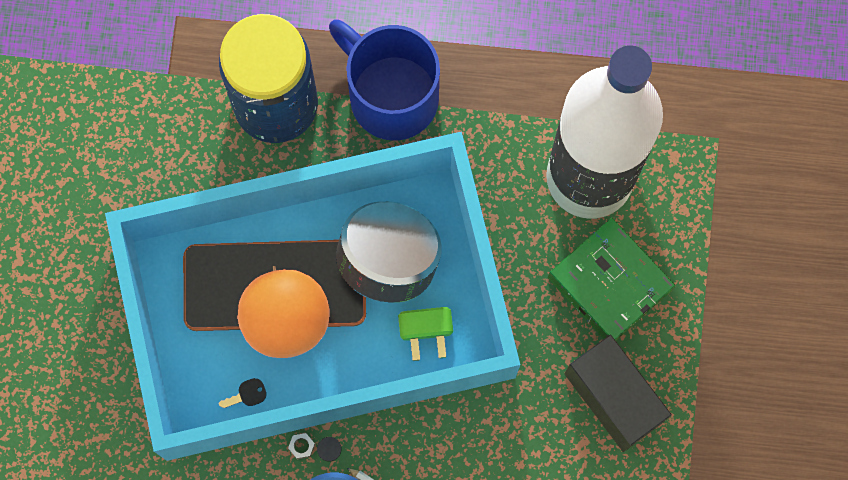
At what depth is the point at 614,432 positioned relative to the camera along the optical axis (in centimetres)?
145.5

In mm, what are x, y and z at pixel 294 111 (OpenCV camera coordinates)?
(-107, -106, 1466)

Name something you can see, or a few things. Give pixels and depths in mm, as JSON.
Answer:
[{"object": "coin", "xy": [329, 449], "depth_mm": 1478}, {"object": "charger", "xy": [426, 328], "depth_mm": 1483}]

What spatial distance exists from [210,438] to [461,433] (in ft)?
0.704

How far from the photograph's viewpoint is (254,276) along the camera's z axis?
4.924 feet

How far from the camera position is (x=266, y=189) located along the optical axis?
145.4cm

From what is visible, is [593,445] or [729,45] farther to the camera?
[729,45]

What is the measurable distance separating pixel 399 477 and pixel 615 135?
35.7 cm

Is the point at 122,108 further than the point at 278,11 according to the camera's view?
No

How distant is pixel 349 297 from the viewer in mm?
1497

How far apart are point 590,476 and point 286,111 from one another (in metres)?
0.394

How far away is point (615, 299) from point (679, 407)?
0.106m

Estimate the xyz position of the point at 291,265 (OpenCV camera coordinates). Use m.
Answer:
(-0.113, 0.022, 1.503)

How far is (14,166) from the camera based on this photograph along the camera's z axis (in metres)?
1.533

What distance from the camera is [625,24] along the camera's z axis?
2225 millimetres

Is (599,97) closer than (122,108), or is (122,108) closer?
(599,97)

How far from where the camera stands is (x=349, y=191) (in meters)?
1.523

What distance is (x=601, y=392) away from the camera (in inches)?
56.49
